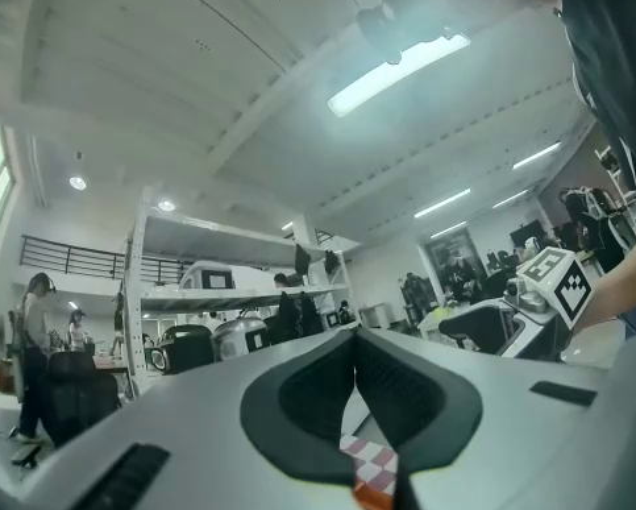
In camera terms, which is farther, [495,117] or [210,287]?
[495,117]

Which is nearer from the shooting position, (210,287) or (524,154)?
(210,287)

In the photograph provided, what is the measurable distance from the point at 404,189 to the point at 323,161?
179.5 centimetres

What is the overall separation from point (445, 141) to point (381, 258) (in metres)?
3.372

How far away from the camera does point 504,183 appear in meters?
3.495

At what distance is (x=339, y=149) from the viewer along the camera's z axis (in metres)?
2.190

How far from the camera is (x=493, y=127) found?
1.865 metres

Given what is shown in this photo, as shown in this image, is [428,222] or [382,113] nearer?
[382,113]

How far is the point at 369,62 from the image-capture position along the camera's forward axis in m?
1.201

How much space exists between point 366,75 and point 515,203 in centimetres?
596.4

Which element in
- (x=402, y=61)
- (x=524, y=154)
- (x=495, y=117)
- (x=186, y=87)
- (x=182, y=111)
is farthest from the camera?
(x=524, y=154)

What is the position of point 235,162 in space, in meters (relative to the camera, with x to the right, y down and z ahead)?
(-0.955, -1.011, 2.043)

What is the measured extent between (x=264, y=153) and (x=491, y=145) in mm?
3622

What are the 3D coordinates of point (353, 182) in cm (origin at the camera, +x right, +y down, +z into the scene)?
(53.8, -112.9, 291.2)

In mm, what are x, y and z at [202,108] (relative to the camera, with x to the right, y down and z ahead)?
(-1040, -1212, 1351)

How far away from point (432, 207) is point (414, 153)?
1.580 metres

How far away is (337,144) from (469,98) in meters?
1.765

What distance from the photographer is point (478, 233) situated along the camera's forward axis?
4452 mm

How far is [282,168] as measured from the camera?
2321 mm

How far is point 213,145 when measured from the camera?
69.33 inches

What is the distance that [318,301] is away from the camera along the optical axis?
2580 millimetres

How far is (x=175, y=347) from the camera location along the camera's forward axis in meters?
0.936

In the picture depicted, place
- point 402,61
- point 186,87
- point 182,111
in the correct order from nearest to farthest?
point 402,61
point 186,87
point 182,111
